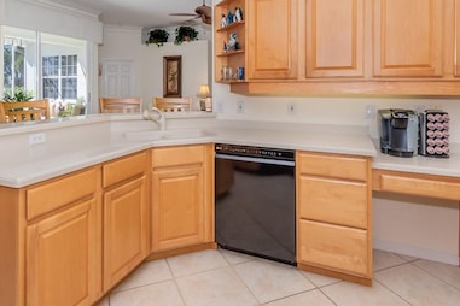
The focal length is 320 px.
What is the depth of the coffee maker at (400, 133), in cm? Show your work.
Edges: (398, 108), (398, 156)
Physical size ≈ 31.4 cm
Size in pixels = 156 − 108 = 48 px
Distance = focal length × physical size / size in pixels = 320 × 31.4 / 48 = 209.3 cm
